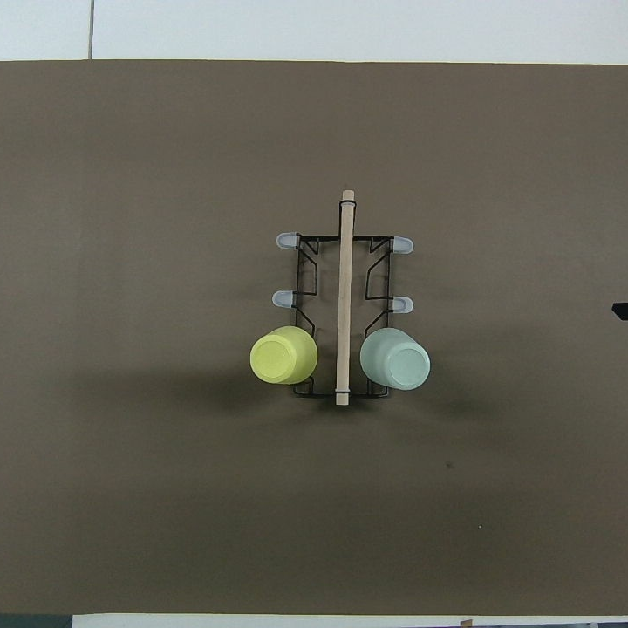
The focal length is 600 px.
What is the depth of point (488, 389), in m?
0.847
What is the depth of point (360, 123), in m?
0.889
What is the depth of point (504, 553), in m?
0.816
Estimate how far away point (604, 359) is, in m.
0.848
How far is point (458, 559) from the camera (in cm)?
81.6
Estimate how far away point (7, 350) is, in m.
0.849
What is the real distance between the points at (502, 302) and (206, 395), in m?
0.443
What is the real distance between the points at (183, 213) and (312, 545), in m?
0.507
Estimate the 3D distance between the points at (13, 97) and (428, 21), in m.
0.635
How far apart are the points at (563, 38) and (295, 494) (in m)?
0.785
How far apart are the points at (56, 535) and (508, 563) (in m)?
0.619
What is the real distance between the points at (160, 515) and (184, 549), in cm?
5.6
